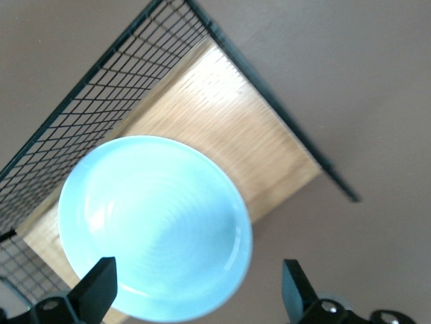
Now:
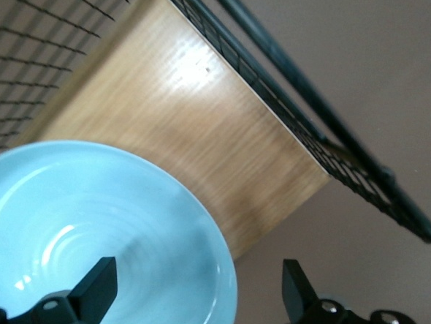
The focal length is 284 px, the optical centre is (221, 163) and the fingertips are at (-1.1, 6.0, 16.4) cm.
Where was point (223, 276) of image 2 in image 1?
[242, 235]
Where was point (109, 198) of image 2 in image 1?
[168, 175]
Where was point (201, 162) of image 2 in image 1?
[232, 154]
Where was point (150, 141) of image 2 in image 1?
[198, 138]
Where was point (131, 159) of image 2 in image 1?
[186, 150]
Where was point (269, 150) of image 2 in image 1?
[279, 149]
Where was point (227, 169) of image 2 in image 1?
[250, 160]
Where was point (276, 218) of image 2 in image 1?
[282, 196]
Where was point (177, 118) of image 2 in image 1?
[218, 124]
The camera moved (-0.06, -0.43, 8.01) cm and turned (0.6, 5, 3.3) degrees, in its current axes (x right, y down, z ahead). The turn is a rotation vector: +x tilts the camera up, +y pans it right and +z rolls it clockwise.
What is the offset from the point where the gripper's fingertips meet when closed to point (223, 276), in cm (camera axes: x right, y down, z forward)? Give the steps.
In image 1: (242, 235)
Lens distortion: small
Corrected for the turn = (242, 235) rotated by (-0.6, -5, -3.3) degrees = (221, 237)
Disparity in y = 237 - 276 = -39 px
Pixels from centre = 237 - 163 = 74 px
Depth = (focal length * move down - pixels from centre * move ahead) / disparity = (284 * (-0.43) - 74 * 8.01) / (-39) = (-122.12 - 592.74) / (-39) = -714.86 / (-39) = 18.3 cm
Right of the camera = (x - centre x) * depth / focal length = (223 - 221) * 18.3 / 284 = 0.1 cm
Down from the camera = (y - centre y) * depth / focal length = (276 - 163) * 18.3 / 284 = 7.3 cm
Offset = (right, down, depth) - fingertips = (0.1, 7.3, 18.3) - (-1.1, 6.0, 16.4) = (1.2, 1.3, 1.9) cm
Would closing now pinch that exact spot? no
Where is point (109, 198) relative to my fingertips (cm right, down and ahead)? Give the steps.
In image 1: (168, 175)
Lens distortion: small
Corrected for the turn = (168, 175) rotated by (-0.6, -5, -3.3) degrees = (143, 182)
Disparity in x = 143 - 109 = 34 px
Pixels from centre = 143 - 221 = -78 px
Depth = (focal length * move right - pixels from centre * move ahead) / disparity = (284 * (-0.06) - (-78) * 8.01) / 34 = (-17.04 - (-624.78)) / 34 = 607.74 / 34 = 17.9 cm
Right of the camera = (x - centre x) * depth / focal length = (109 - 221) * 17.9 / 284 = -7.1 cm
Down from the camera = (y - centre y) * depth / focal length = (198 - 163) * 17.9 / 284 = 2.2 cm
Offset = (right, down, depth) - fingertips = (-7.1, 2.2, 17.9) - (-1.1, 6.0, 16.4) = (-6.0, -3.8, 1.5) cm
Would closing now pinch that exact spot? no
